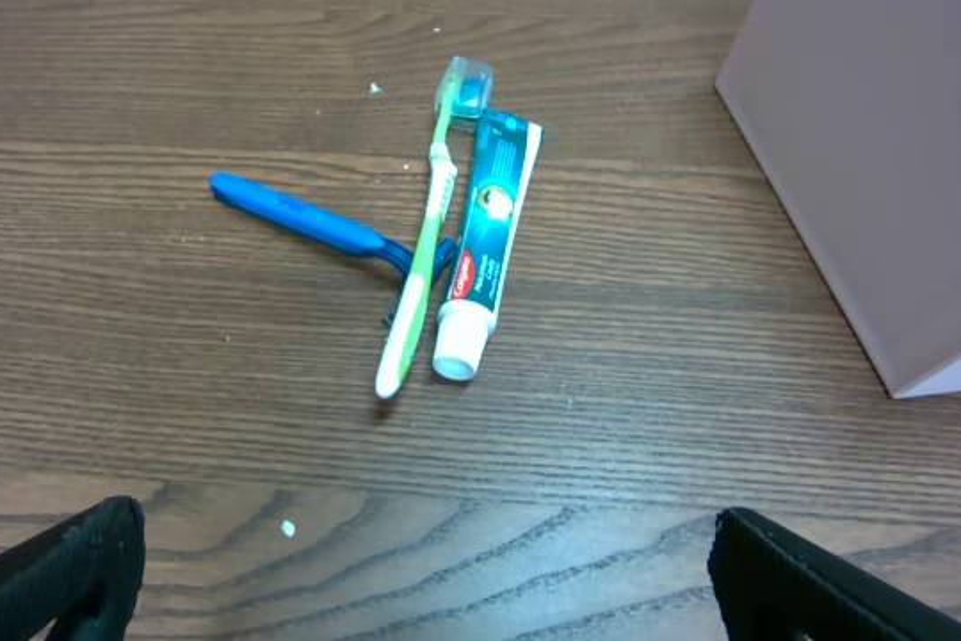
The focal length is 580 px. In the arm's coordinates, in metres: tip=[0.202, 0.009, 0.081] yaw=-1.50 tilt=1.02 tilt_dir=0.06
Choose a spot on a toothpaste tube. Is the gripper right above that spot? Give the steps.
Toothpaste tube: at (508, 145)
Going straight down, the gripper lands at: (425, 600)
Error right in the image ≈ 0.035 m
Error up in the image ≈ 0.183 m
Image right, in the arm's axes = (cos(yaw), sin(yaw)) = (cos(-1.50), sin(-1.50)) = (0.071, -0.997)
Image up, in the arm's axes = (-sin(yaw), cos(yaw)) = (0.997, 0.071)
Move = error right × image right + error up × image up = 0.035 × (0.071, -0.997) + 0.183 × (0.997, 0.071) = (0.185, -0.022) m
New position = tip + move = (0.202, 0.009) + (0.185, -0.022) = (0.387, -0.013) m
Distance to move = √(0.185² + (-0.022)²) = 0.186 m
Lined up (within 0.02 m)? 0.186 ≥ 0.02, so no
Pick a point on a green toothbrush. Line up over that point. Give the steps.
Green toothbrush: at (468, 79)
Going straight down, the gripper lands at: (425, 600)
Error right in the image ≈ 0.019 m
Error up in the image ≈ 0.230 m
Image right, in the arm's axes = (cos(yaw), sin(yaw)) = (cos(-1.50), sin(-1.50)) = (0.071, -0.997)
Image up, in the arm's axes = (-sin(yaw), cos(yaw)) = (0.997, 0.071)
Move = error right × image right + error up × image up = 0.019 × (0.071, -0.997) + 0.230 × (0.997, 0.071) = (0.231, -0.003) m
New position = tip + move = (0.202, 0.009) + (0.231, -0.003) = (0.433, 0.006) m
Distance to move = √(0.231² + (-0.003)²) = 0.231 m
Lined up already (within 0.02 m)? 0.231 ≥ 0.02, so no
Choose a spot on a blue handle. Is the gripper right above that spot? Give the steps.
Blue handle: at (239, 193)
Going straight down, the gripper lands at: (425, 600)
Error right in the image ≈ -0.081 m
Error up in the image ≈ 0.156 m
Image right, in the arm's axes = (cos(yaw), sin(yaw)) = (cos(-1.50), sin(-1.50)) = (0.071, -0.997)
Image up, in the arm's axes = (-sin(yaw), cos(yaw)) = (0.997, 0.071)
Move = error right × image right + error up × image up = -0.081 × (0.071, -0.997) + 0.156 × (0.997, 0.071) = (0.150, 0.092) m
New position = tip + move = (0.202, 0.009) + (0.150, 0.092) = (0.352, 0.101) m
Distance to move = √(0.150² + 0.092²) = 0.176 m
Lined up (within 0.02 m)? 0.176 ≥ 0.02, so no
